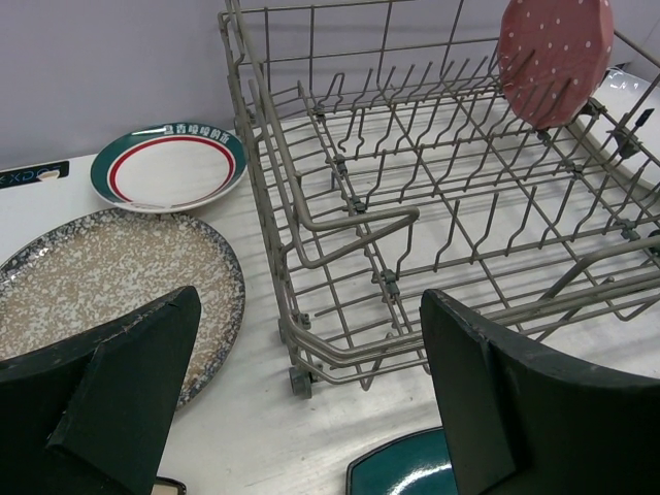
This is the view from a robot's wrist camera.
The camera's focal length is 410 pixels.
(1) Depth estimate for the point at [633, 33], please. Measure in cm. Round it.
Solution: 74 centimetres
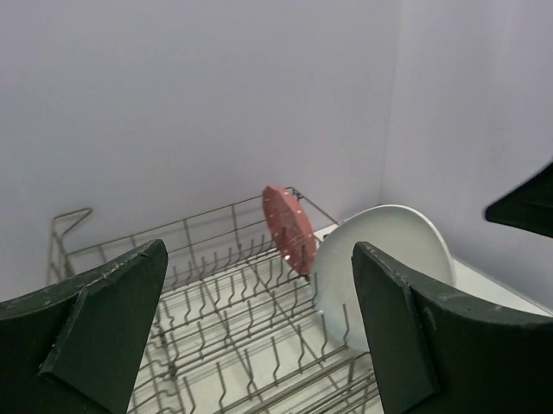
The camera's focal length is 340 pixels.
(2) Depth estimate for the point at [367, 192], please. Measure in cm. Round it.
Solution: 96 centimetres
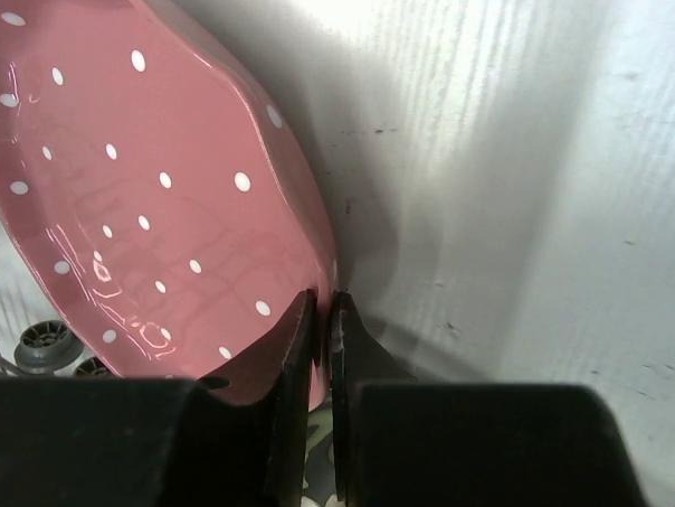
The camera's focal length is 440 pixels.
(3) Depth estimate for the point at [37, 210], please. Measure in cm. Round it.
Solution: 21 centimetres
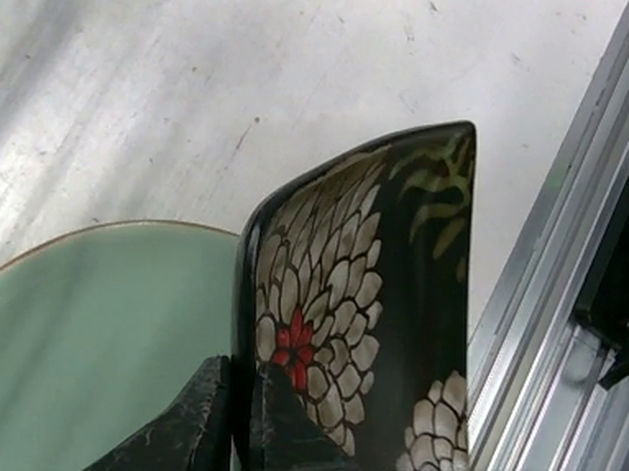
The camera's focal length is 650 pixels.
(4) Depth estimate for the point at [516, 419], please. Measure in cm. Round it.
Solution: 35 centimetres
